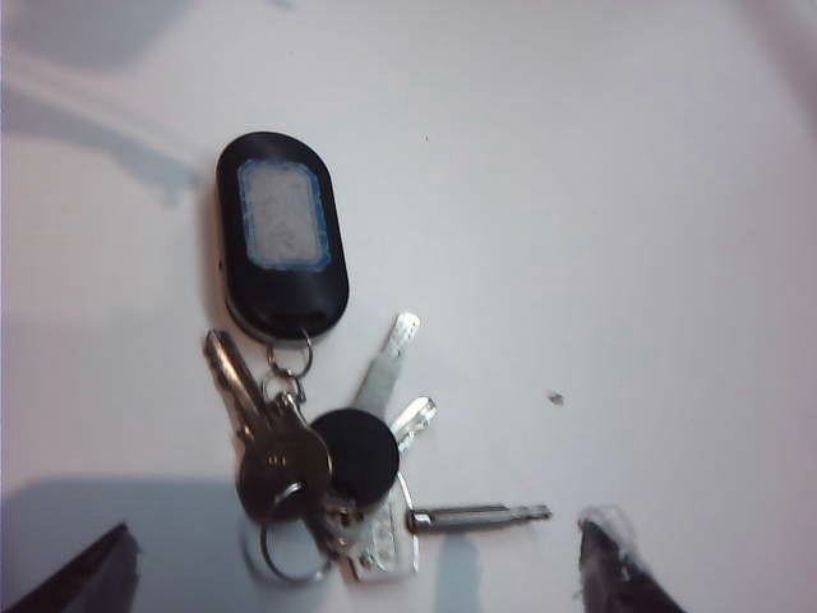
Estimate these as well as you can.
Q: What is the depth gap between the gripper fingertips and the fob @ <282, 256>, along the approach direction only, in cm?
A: 8.4 cm along the approach axis.
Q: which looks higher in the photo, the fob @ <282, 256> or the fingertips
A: In the photo, the fob @ <282, 256> appears higher than the fingertips.
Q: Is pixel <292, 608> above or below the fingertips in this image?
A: Pixel <292, 608> appears below the fingertips in the image.
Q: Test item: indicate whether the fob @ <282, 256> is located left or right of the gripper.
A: It's left for the fob @ <282, 256>.
